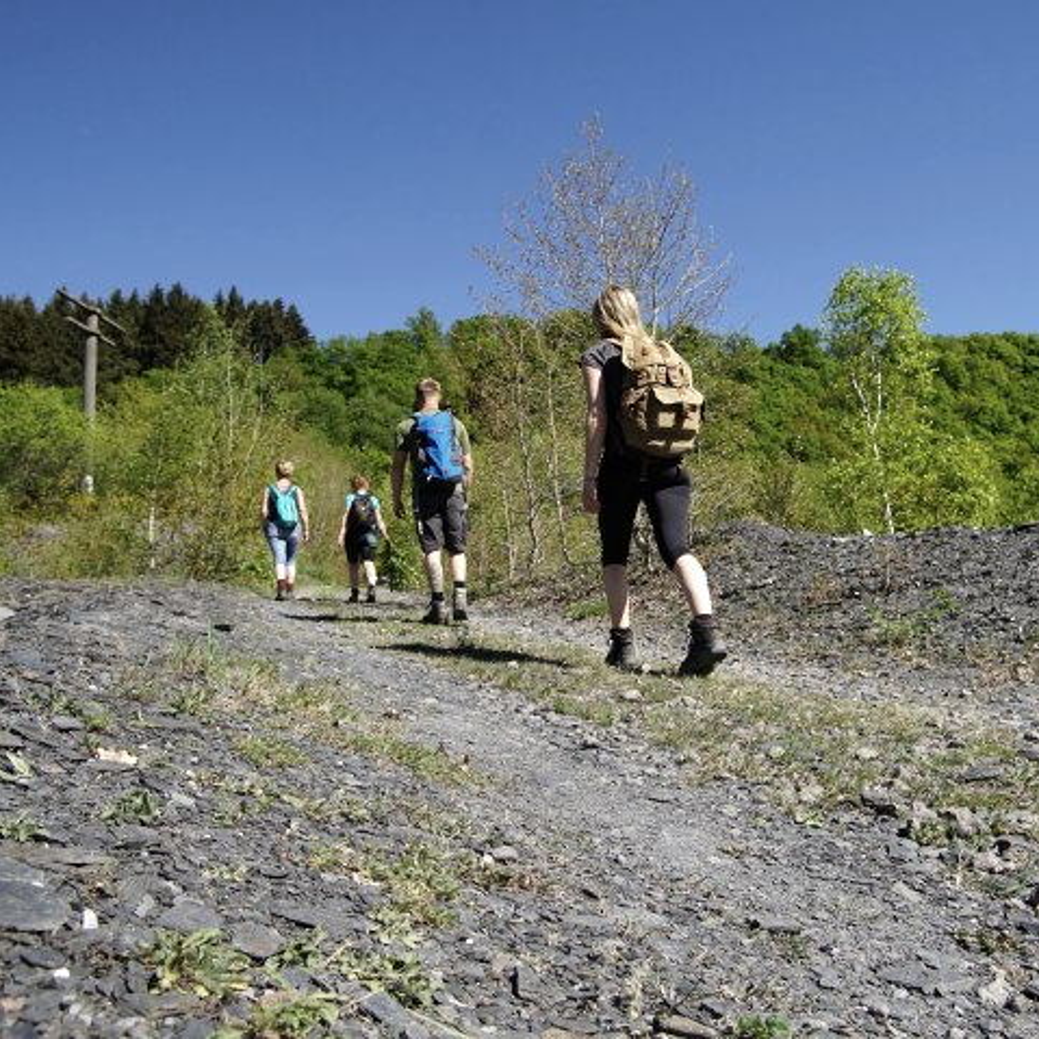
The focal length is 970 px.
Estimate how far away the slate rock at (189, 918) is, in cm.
181.3
